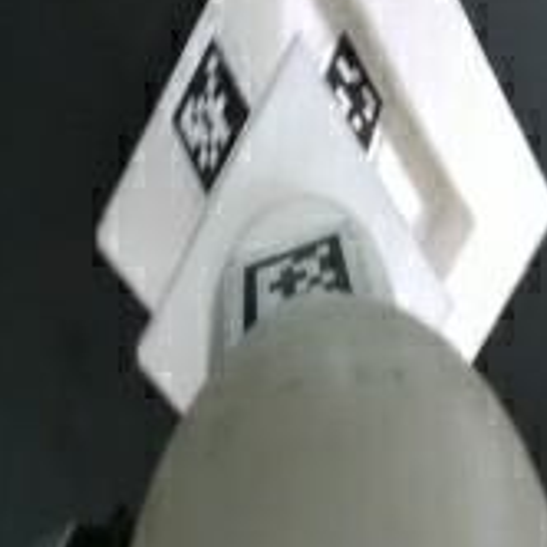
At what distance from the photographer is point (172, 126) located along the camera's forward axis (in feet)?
0.540

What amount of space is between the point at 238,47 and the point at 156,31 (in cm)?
3.1

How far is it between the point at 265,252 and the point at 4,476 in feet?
0.436

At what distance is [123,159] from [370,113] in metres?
0.083

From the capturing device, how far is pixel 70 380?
0.631 ft

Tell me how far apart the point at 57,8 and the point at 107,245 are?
0.044 metres

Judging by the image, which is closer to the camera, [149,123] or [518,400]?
[149,123]

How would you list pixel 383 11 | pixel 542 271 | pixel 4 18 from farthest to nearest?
pixel 542 271 > pixel 4 18 > pixel 383 11

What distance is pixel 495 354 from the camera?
206mm

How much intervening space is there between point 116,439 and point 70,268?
0.040m

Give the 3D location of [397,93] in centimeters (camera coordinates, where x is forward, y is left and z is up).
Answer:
(16.5, -4.0, 3.2)

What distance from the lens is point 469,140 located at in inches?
6.17

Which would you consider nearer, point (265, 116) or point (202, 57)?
point (265, 116)

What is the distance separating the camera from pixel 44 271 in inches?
7.25

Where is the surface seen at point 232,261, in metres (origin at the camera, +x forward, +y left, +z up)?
(0.118, 0.009, 0.001)

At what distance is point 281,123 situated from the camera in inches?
4.59

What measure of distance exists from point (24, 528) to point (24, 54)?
0.099 m

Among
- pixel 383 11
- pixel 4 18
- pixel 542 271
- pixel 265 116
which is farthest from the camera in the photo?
pixel 542 271

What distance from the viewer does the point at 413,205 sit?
0.578 feet

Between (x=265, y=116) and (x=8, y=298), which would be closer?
(x=265, y=116)

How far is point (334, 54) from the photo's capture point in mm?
161

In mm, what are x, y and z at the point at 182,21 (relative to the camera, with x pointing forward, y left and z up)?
(172, 29, 46)

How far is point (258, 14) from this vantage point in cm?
15.7
